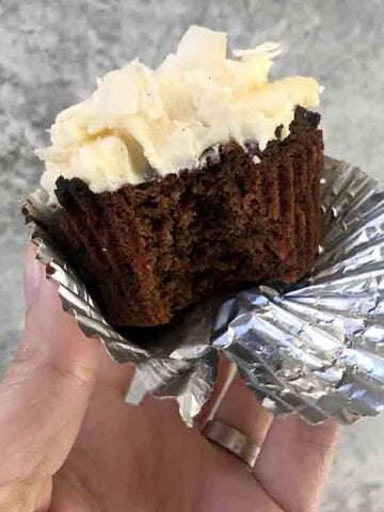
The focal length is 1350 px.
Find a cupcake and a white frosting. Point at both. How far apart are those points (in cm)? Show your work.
Cupcake: pixel (186, 180), depth ≈ 31.9 cm
White frosting: pixel (173, 112), depth ≈ 31.5 cm
Offset in the image plane ≈ 1.6 cm
Depth offset = 31.9 - 31.5 = 0.4 cm
Total distance = sqrt(offset in the image plane^2 + depth offset^2) = sqrt(1.6^2 + 0.4^2) = 1.6 cm
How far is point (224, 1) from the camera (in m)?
0.412
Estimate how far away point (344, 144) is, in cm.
42.9
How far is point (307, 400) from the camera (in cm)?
33.0
